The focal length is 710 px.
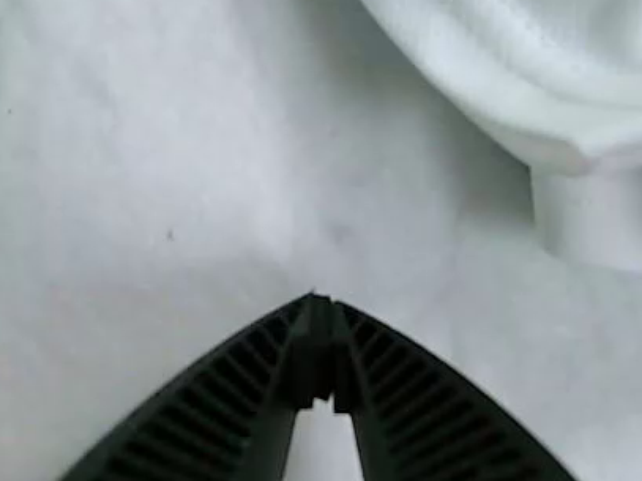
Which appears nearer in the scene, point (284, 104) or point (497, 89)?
point (497, 89)

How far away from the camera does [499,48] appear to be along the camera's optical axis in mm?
116

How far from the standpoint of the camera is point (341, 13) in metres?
0.15

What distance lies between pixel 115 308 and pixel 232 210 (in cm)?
3.1

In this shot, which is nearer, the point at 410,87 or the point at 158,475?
the point at 158,475

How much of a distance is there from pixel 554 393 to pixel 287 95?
0.08 meters

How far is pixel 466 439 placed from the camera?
0.306 feet

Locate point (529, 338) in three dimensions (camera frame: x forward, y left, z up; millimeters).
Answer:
(142, -42, -20)

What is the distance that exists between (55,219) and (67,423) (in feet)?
0.14

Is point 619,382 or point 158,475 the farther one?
point 619,382

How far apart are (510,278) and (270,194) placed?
0.05m

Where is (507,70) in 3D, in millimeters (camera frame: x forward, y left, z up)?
(116, -31, 28)

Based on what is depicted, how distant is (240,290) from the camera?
0.15m

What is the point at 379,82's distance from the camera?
0.15 m

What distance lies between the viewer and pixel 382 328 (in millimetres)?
118

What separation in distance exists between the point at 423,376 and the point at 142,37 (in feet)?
0.32

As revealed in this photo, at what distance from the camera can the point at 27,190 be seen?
0.505 ft

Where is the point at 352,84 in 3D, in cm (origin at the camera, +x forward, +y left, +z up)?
(14.9, -0.7, 3.3)

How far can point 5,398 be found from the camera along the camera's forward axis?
15.1cm

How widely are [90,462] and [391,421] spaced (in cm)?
3.9

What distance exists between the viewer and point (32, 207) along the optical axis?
0.15 metres
